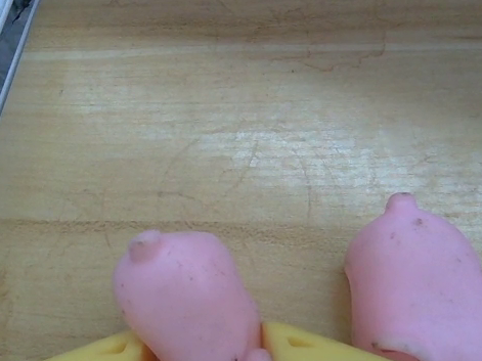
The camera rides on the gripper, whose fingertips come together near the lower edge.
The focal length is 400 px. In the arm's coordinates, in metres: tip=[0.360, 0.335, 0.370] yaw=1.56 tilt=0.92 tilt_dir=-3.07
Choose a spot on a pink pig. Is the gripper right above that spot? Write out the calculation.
Pink pig: pixel (180, 300)
Going straight down, the gripper lands at: (206, 343)
Offset right in the picture ≈ -0.003 m
Offset up in the picture ≈ 0.005 m
Picture right, in the arm's axes = (cos(yaw), sin(yaw)) = (cos(1.56), sin(1.56)) = (0.011, 1.000)
Picture up, in the arm's axes = (-sin(yaw), cos(yaw)) = (-1.000, 0.011)
Move = offset right × picture right + offset up × picture up = -0.003 × (0.011, 1.000) + 0.005 × (-1.000, 0.011) = (-0.005, -0.003) m
Target = tip + move = (0.360, 0.335) + (-0.005, -0.003) = (0.355, 0.332) m
Distance to move = √((-0.005)² + (-0.003)²) = 0.006 m
Lined up (within 0.02 m)? 0.006 < 0.02, so yes
